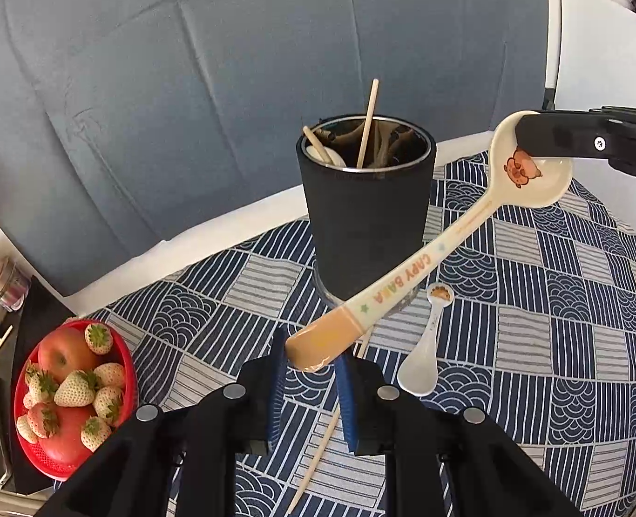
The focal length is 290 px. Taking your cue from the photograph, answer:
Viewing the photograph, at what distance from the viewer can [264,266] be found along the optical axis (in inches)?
13.32

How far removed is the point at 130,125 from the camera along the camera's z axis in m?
0.257

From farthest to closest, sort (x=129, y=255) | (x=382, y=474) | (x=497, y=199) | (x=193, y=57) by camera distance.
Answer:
(x=129, y=255)
(x=193, y=57)
(x=382, y=474)
(x=497, y=199)

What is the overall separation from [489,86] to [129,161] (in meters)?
0.633

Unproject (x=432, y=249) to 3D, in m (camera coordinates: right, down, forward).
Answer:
(0.050, -0.004, 0.118)

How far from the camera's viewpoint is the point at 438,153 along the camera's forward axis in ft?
1.534

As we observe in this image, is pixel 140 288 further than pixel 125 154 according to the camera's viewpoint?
Yes

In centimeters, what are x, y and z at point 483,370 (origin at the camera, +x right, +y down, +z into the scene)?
(15.6, 10.4, 22.2)

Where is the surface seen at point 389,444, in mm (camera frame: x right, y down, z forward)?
(19, 49, 63)

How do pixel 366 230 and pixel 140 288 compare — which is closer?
pixel 366 230

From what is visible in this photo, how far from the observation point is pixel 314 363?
0.104 m

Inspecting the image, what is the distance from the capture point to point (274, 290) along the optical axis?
12.34 inches

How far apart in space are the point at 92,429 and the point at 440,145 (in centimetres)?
63.8

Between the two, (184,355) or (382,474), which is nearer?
(382,474)

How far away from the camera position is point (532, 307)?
0.254 m

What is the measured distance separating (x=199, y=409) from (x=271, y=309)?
23.1cm

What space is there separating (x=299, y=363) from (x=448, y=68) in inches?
19.68

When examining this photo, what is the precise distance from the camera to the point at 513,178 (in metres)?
0.111

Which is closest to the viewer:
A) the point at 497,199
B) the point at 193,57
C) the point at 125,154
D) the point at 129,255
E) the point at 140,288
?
the point at 497,199

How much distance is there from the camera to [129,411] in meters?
0.172

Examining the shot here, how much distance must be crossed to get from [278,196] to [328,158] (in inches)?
8.94

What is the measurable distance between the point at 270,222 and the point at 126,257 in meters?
0.235

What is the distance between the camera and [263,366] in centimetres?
9.2
